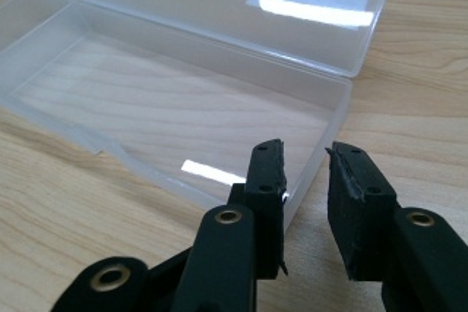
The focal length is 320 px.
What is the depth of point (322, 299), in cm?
10.7
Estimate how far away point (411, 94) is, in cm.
15.2
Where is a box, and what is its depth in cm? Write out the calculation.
Pixel: (170, 72)
Edge pixels: (0, 104), (347, 104)
Size in pixels = 347 - 0 = 347 px
Real size ~ 18.0 cm
Depth = focal length * real size / size in pixels = 320 * 18.0 / 347 = 16.6 cm
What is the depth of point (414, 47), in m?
0.170
